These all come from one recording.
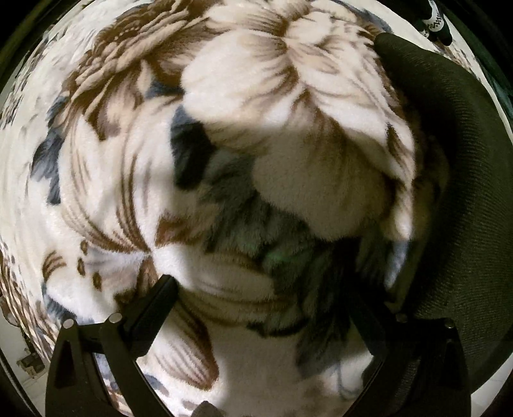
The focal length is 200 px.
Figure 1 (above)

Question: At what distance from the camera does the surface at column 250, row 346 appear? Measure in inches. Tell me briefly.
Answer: Its depth is about 3.0 inches.

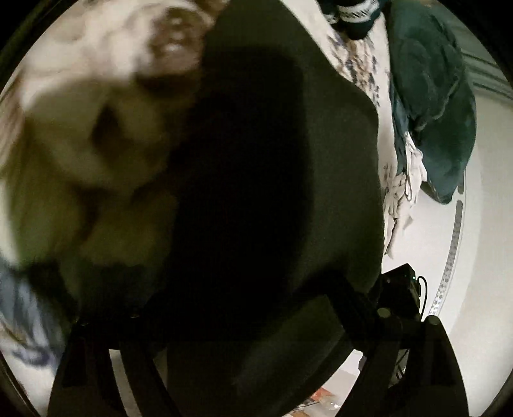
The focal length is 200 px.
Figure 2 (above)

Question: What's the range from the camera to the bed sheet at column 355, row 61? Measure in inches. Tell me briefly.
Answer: 6.9 inches.

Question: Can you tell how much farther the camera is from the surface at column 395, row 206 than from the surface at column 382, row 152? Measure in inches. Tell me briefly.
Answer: Approximately 6.0 inches.

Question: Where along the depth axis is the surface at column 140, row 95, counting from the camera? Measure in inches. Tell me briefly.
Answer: Somewhere near 2.1 inches.

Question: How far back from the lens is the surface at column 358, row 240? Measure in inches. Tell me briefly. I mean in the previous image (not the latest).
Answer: It's 3.1 inches away.

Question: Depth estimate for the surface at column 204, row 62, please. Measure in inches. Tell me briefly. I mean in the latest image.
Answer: Close to 2.5 inches.

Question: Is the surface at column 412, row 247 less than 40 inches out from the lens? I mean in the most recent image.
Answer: yes

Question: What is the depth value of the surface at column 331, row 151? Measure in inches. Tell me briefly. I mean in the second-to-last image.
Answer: That's 3.0 inches.

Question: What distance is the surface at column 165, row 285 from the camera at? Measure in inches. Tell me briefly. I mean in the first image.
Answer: 2.9 inches.

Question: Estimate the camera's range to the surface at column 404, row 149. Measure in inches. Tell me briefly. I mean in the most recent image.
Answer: 16.5 inches.

